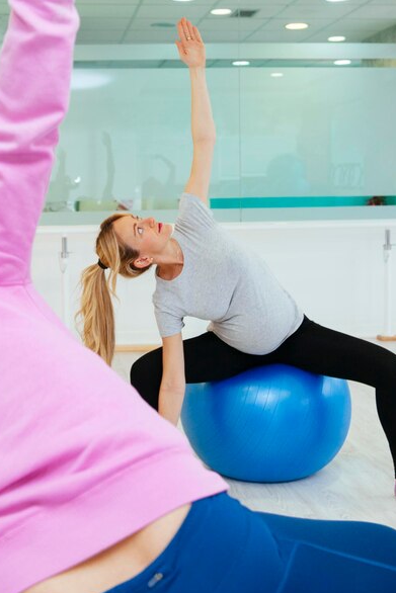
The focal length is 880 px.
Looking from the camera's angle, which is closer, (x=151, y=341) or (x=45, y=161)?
(x=45, y=161)

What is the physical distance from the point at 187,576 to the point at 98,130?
4981mm

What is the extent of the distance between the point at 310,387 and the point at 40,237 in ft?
10.2

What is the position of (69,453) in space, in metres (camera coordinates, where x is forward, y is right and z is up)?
(0.87, -0.13, -0.16)

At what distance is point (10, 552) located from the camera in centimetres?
88

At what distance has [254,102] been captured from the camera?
572 cm

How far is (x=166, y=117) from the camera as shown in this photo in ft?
18.8

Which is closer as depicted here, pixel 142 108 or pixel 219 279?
pixel 219 279

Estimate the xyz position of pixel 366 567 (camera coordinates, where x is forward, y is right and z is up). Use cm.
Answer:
(109, 21, -34)

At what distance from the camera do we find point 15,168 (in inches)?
37.9

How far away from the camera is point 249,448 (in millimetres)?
2864

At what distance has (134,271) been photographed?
2.74 m

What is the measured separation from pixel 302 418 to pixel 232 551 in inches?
75.4

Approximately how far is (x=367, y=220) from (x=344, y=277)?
409 mm

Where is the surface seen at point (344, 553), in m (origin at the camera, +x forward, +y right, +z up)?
(1.08, 0.18, -0.32)

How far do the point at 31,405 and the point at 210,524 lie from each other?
23cm

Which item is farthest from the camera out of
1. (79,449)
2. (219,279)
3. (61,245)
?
(61,245)

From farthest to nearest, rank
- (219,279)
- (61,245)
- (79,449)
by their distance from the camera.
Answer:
(61,245), (219,279), (79,449)

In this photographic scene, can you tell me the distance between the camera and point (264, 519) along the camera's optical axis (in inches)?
45.4

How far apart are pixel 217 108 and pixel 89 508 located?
5016 mm

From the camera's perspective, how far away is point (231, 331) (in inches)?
112

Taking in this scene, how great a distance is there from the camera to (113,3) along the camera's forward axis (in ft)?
18.3

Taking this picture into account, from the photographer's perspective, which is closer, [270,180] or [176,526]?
[176,526]
